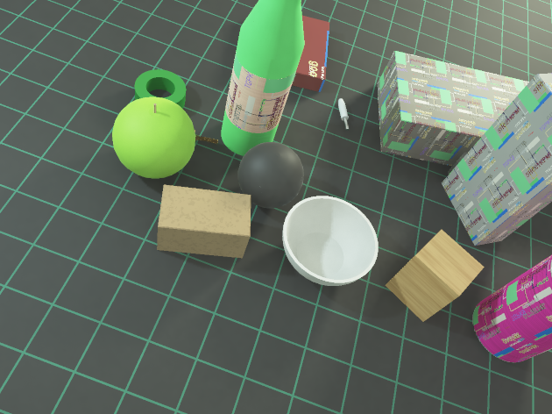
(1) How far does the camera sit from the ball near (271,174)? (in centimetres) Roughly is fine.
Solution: Roughly 46 cm.
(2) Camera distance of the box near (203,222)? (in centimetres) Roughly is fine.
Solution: Roughly 43 cm.
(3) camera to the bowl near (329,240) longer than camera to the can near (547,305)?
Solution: Yep.
